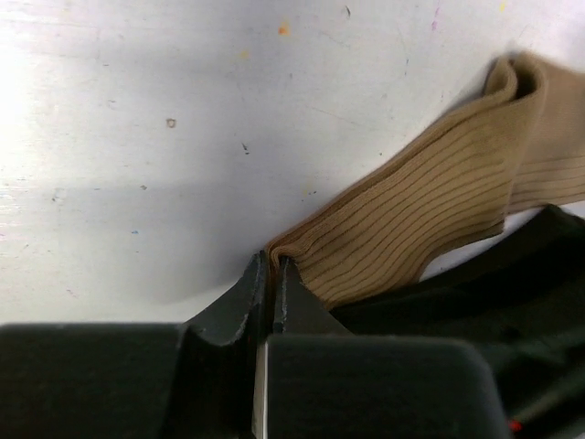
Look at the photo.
<question>Length of the straight line joining the surface at (143, 226) and the surface at (137, 302)? I need it in meters. Digits only.</question>
<answer>0.035</answer>
<question>Check which of the surface at (143, 226) and the surface at (459, 275) is farther from the camera.</question>
<answer>surface at (459, 275)</answer>
<question>What's the camera's distance to the surface at (137, 302)? I need it in meters. Digits only.</question>
<answer>0.138</answer>
<question>So how far away from us is the surface at (438, 115) in this picture? I need it in meters. Digits only.</question>
<answer>0.149</answer>
<question>Is the surface at (268, 211) further away from the camera than the surface at (16, 54)? Answer yes or no.</question>
<answer>yes</answer>
